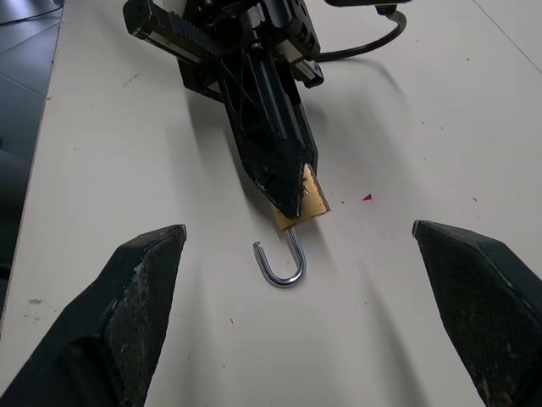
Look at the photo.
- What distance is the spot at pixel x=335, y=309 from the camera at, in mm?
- Maybe 147 mm.
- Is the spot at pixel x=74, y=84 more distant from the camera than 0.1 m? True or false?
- true
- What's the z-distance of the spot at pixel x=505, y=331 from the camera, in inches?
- The camera is 2.5 in from the spot at pixel x=505, y=331.
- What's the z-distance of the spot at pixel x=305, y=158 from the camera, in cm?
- It's roughly 15.3 cm from the lens.
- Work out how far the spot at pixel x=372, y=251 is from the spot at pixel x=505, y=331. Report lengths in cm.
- Straight line: 10.2 cm.
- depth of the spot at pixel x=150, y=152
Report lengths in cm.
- Around 17.5 cm.
